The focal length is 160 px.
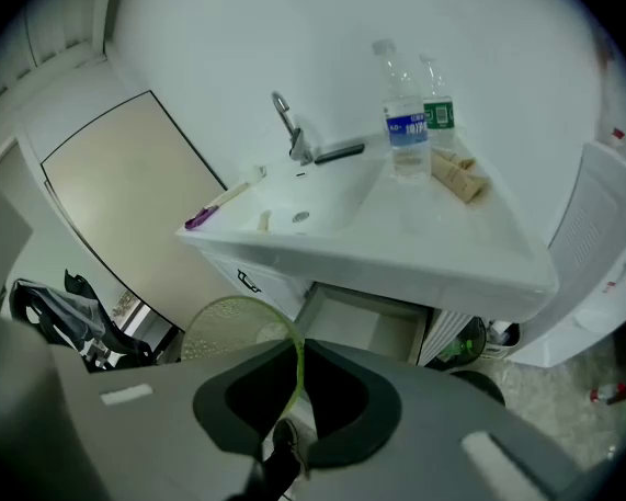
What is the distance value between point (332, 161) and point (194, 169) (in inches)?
38.81

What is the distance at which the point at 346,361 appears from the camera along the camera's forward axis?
73 millimetres

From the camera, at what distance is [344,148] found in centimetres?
47.6

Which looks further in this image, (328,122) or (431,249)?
(328,122)

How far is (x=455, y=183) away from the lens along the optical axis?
0.179 metres

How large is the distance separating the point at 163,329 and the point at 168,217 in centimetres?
128.4

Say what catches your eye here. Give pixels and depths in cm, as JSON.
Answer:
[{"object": "tap", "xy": [288, 125], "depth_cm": 47.6}, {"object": "disc", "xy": [224, 329], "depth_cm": 12.1}, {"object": "drawer", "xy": [370, 322], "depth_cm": 33.6}]

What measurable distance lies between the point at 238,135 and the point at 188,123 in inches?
18.69

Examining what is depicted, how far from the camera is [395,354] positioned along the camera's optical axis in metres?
0.272

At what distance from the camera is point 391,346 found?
0.285 metres

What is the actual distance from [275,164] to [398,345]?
78.9 cm

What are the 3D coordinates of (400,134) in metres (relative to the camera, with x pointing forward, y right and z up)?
(0.193, 0.123, 0.163)

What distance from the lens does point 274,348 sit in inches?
3.39

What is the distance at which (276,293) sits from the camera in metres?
0.540

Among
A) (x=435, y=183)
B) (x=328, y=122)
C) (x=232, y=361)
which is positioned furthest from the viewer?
(x=328, y=122)

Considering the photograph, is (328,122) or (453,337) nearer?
(453,337)

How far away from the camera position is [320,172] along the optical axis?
0.497m

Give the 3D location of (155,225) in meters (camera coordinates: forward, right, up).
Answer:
(0.762, -0.941, 0.165)
